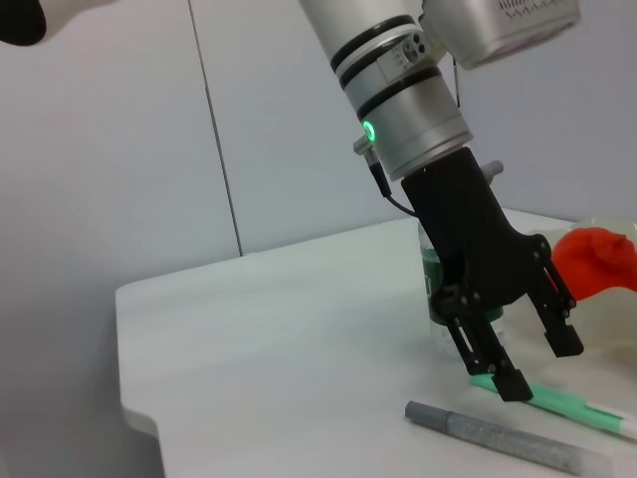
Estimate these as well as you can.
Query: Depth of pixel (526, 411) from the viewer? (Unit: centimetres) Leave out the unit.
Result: 39.9
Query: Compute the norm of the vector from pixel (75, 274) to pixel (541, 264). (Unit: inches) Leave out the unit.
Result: 27.1
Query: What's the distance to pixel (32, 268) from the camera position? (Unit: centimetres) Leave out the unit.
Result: 84.0
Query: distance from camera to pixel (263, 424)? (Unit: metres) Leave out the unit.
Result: 0.437
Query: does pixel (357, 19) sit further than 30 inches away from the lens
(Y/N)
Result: N
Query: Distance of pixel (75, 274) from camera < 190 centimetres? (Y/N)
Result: Y
